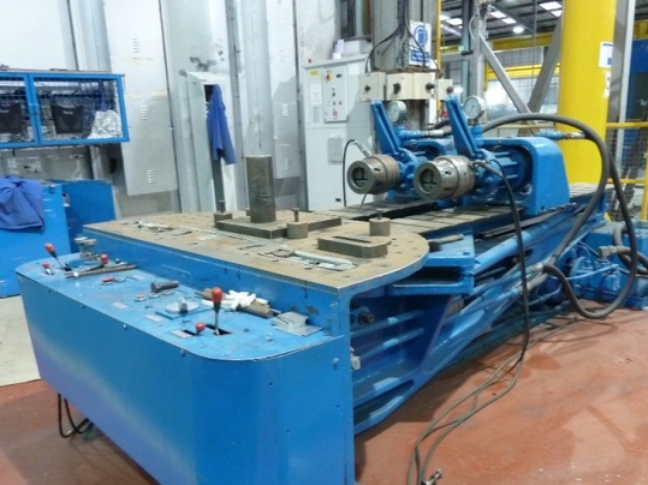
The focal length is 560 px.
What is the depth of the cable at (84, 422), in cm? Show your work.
Edges: (56, 394), (92, 426)
Physical size ≈ 25.0 cm
Size in pixels = sqrt((92 - 56)^2 + (426 - 394)^2) = 48 px
Depth = focal length * physical size / size in pixels = 560 * 25.0 / 48 = 291.7 cm
